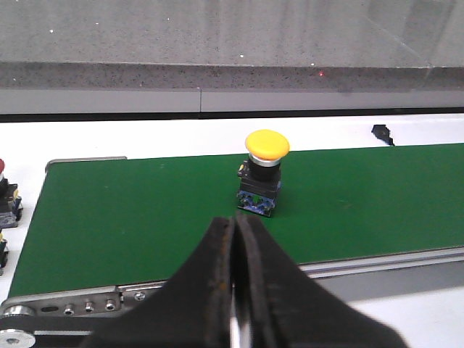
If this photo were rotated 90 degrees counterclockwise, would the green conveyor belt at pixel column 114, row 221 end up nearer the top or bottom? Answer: bottom
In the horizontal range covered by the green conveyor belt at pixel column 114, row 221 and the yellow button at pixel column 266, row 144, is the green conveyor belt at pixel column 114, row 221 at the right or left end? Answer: left
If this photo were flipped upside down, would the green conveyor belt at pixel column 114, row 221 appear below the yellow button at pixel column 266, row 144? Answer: no
